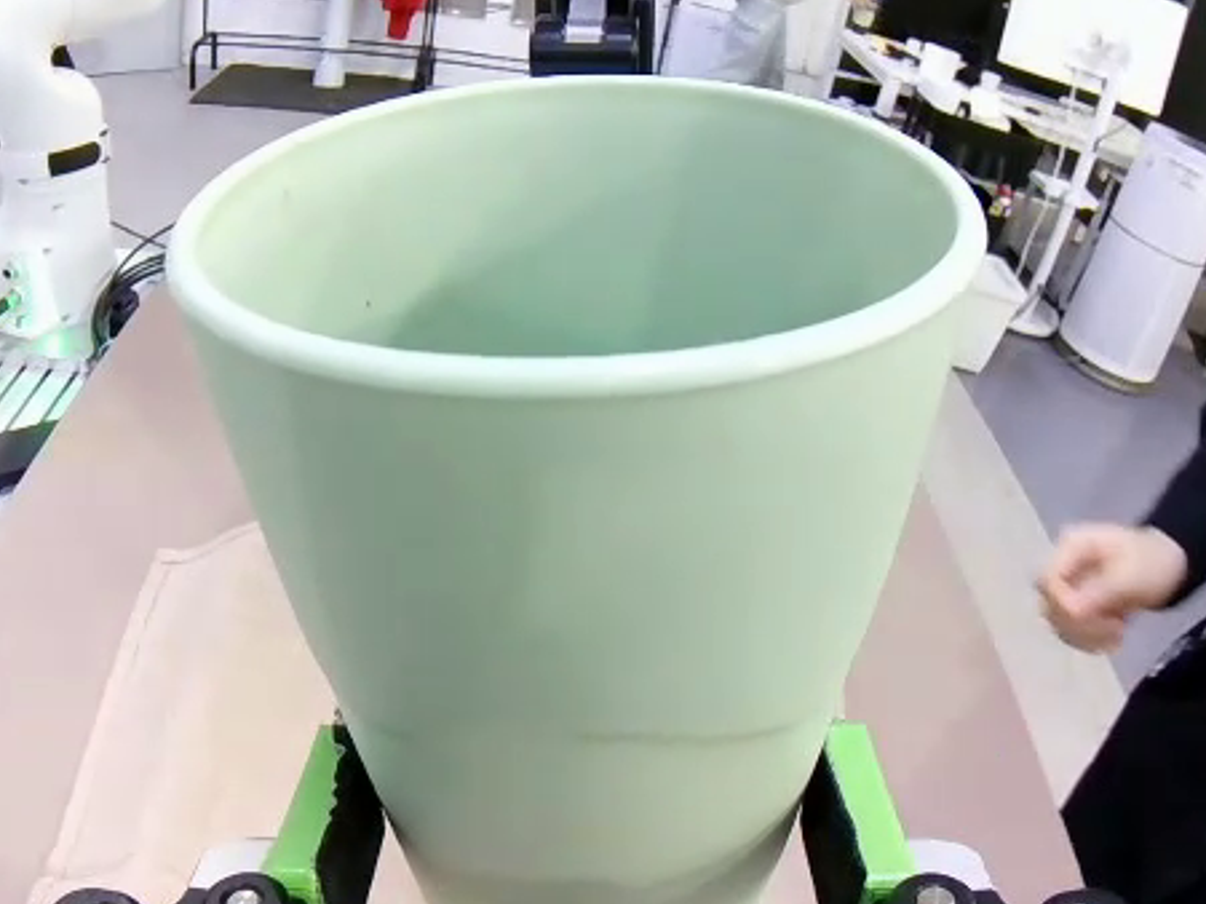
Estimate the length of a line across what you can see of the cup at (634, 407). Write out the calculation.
Real size ~ 9.5 cm
Endpoints: (507, 80), (791, 811)
Size in pixels = sqrt((791 - 507)**2 + (811 - 80)**2) = 784 px
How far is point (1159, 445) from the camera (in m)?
2.595
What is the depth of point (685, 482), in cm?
6.5
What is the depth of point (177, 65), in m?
3.767
